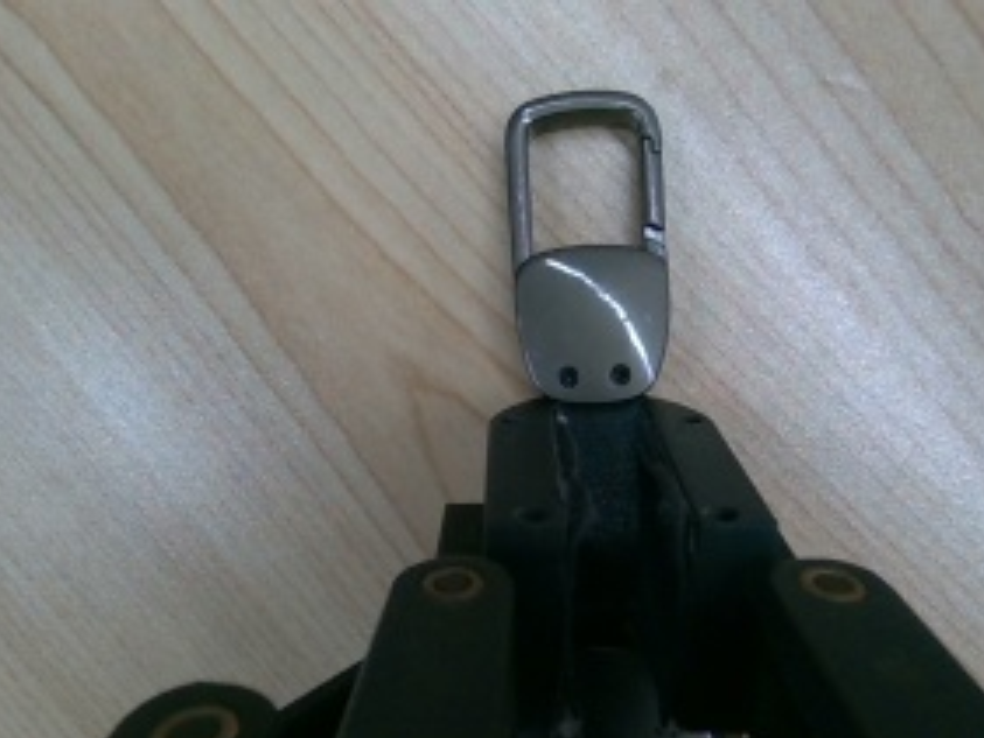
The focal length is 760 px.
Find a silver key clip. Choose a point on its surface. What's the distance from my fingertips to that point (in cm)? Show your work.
Where the fingertips would meet: pixel (591, 463), depth: about 11.2 cm
Silver key clip: pixel (590, 288), depth: about 8.5 cm
Ahead = object depth - fingertip depth = 8.5 - 11.2 = -2.7 cm
Right of the fingertips: about -0.2 cm
Down from the fingertips: about -2.1 cm
Distance = sqrt(ahead^2 + right^2 + down^2) = sqrt((-2.7)^2 + (-0.2)^2 + (-2.1)^2) = 3.4 cm
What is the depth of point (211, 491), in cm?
11.4
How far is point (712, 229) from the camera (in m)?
0.108
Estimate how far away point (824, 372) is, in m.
0.109
